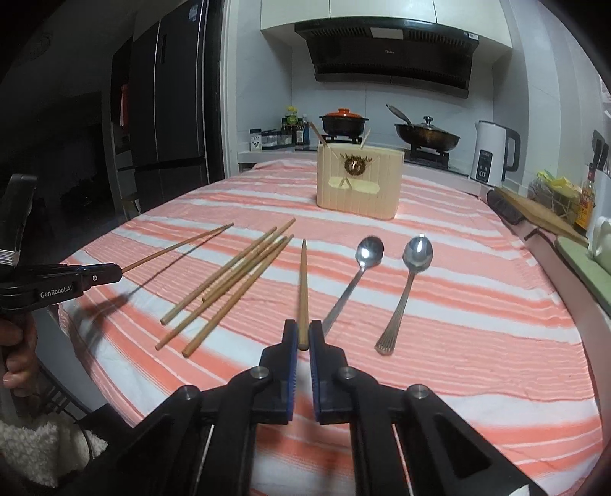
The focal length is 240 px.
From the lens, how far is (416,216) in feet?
1.418

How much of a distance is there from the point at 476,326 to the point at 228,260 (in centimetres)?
30.0

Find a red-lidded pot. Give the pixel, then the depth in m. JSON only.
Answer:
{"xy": [344, 122], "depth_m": 0.950}

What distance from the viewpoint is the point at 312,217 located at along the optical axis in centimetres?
41.5

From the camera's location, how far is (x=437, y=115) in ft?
3.194

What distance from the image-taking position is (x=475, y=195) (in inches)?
25.66

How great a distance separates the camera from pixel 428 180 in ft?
2.326

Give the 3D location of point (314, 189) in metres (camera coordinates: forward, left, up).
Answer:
(0.579, -0.033, 0.191)

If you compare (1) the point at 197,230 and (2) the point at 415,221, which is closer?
(1) the point at 197,230

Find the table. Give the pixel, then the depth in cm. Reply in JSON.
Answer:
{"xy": [477, 343], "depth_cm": 16.5}

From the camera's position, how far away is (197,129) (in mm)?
932

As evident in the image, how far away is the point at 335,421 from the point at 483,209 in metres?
0.696

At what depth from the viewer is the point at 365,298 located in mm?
231

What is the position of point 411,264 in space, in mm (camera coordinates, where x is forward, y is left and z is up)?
(274, -139, 0)

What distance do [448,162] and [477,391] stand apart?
3.425 feet

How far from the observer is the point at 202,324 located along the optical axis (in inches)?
7.71

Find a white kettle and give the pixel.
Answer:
[493, 155]

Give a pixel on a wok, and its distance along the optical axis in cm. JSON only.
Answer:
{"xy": [428, 136], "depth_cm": 77.4}

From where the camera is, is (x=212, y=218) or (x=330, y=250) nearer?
(x=330, y=250)

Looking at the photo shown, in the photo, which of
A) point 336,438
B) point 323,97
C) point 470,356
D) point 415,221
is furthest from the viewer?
point 323,97

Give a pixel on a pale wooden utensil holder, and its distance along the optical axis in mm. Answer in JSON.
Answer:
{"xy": [360, 183], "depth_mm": 401}

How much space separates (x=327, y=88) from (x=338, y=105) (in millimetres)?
136
